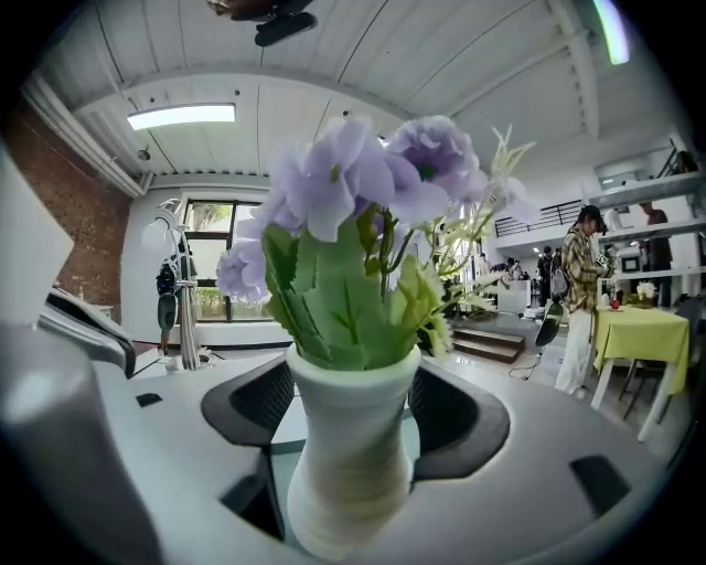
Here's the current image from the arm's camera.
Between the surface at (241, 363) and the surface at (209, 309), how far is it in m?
2.87
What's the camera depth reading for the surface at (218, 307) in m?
2.38
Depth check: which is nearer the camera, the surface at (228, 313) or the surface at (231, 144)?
surface at (231, 144)
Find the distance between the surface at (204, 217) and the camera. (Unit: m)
2.28
